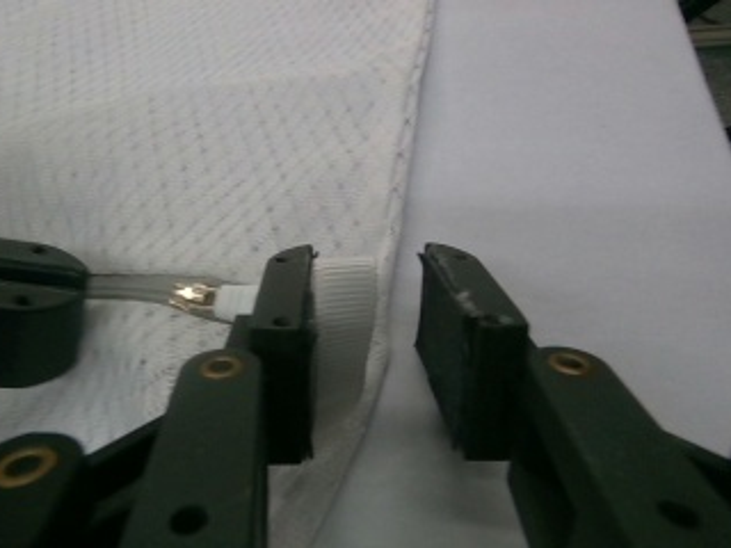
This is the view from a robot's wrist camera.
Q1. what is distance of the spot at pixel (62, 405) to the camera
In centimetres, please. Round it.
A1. Approximately 10 cm

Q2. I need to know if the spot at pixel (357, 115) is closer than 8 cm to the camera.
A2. No

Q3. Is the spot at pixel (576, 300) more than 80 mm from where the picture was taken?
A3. Yes

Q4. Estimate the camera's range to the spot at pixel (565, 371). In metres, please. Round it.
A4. Approximately 0.07 m

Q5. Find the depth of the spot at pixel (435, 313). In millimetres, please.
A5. Approximately 87 mm

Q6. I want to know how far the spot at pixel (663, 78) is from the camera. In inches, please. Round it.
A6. Approximately 6 in

